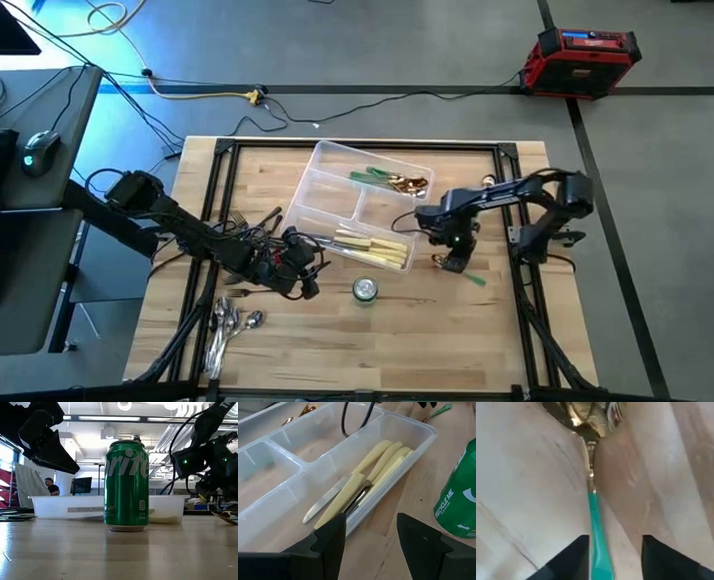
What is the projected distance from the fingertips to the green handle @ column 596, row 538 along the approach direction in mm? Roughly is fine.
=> Close to 28 millimetres.
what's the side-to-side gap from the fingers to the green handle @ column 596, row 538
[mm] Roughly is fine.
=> From here, 9 millimetres to the left.
